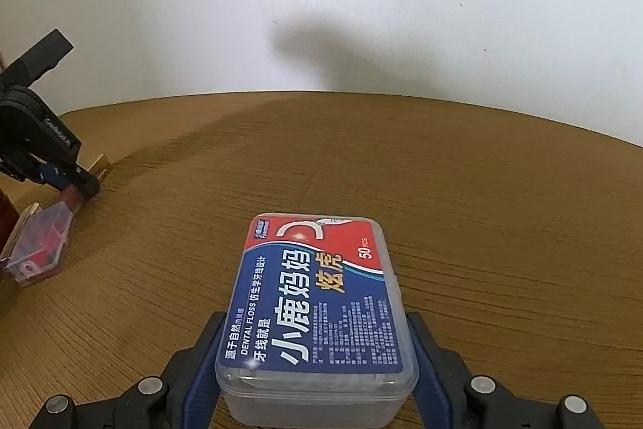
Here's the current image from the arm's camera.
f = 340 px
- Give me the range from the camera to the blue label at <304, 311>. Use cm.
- Depth: 9.8 cm.
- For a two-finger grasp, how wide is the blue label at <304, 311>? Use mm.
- Probably around 49 mm.
